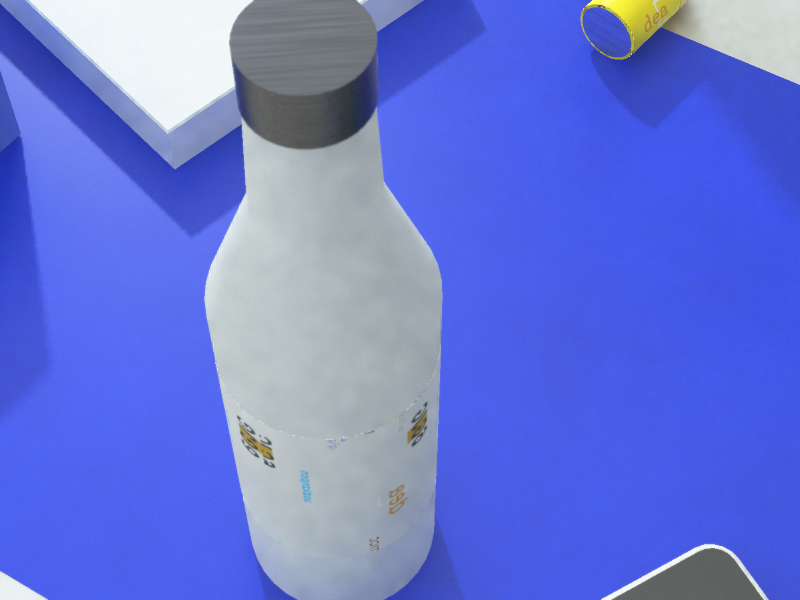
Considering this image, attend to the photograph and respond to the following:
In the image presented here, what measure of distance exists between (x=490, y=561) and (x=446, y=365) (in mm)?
74

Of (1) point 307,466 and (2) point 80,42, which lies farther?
(2) point 80,42

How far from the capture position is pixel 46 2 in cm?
60.5

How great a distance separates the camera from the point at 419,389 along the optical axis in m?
0.400

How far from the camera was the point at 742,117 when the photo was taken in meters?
0.602

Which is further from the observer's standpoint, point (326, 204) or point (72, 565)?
point (72, 565)

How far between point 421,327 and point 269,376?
1.53 inches

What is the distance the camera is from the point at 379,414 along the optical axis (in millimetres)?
393

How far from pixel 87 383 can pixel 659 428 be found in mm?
196

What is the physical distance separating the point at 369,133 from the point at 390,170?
25.8 centimetres

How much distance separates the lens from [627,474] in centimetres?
51.9

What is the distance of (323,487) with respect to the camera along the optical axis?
0.420m

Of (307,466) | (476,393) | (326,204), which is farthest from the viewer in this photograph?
(476,393)

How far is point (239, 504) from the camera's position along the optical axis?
0.513 metres

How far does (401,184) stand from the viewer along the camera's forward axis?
0.585 meters

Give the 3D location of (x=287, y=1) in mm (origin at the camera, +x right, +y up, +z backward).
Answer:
(-23, 61, -321)

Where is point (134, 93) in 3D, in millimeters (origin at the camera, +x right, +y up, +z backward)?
(-99, 77, -579)

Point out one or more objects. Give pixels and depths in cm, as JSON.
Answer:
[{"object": "bottle", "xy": [325, 315], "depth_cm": 36.3}]
